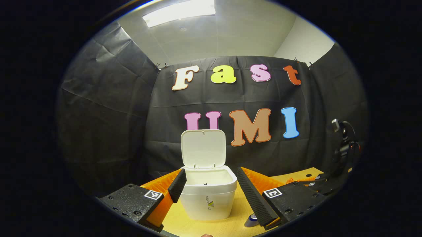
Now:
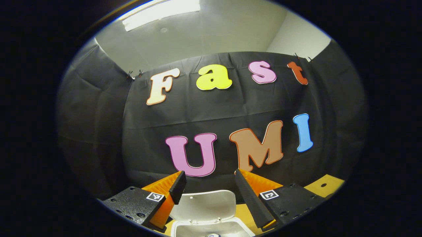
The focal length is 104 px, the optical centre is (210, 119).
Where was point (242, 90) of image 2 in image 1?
[243, 84]
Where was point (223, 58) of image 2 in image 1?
[232, 60]
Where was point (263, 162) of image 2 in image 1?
[253, 139]
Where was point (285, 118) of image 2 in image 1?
[274, 108]
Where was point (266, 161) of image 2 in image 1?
[256, 139]
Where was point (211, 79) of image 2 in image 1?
[221, 76]
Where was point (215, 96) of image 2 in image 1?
[223, 88]
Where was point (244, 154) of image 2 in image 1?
[239, 129]
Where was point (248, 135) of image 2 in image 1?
[242, 114]
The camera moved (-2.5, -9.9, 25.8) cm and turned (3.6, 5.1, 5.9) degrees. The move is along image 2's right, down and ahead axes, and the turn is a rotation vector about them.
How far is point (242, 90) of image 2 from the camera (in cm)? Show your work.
Same point in image 1: (243, 84)
Lens distortion: too large to triangulate
Depth ≈ 58.5 cm
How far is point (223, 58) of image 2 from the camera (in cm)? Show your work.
Same point in image 1: (232, 60)
Lens distortion: too large to triangulate
Depth ≈ 65.4 cm
